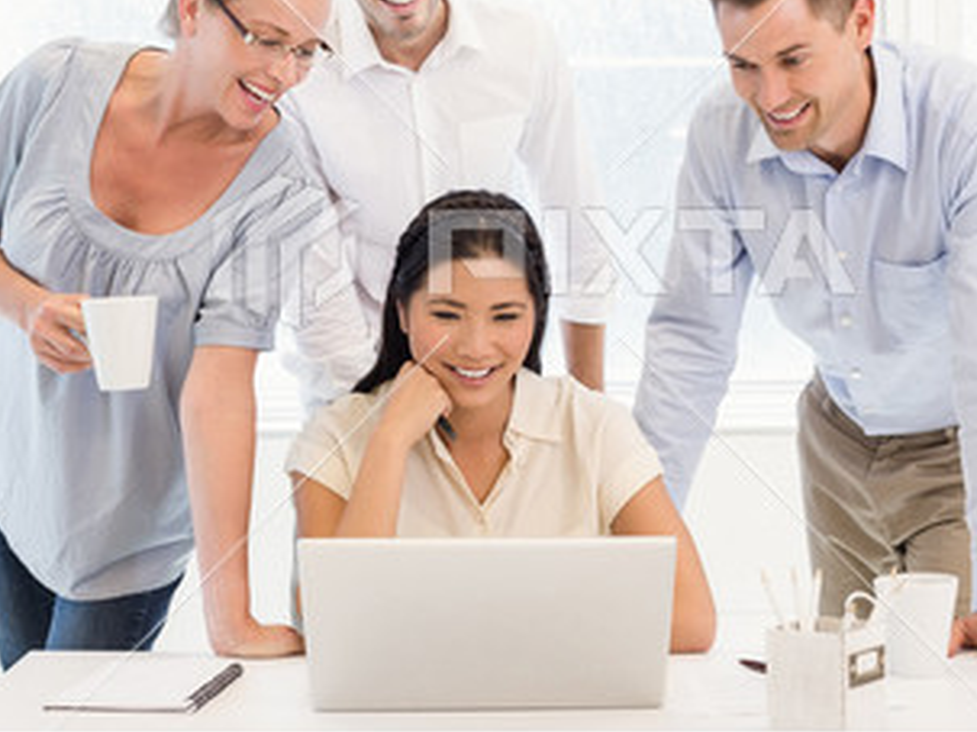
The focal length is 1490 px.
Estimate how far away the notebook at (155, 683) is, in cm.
108.5
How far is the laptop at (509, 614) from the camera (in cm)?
100.3
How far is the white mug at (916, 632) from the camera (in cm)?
114.6
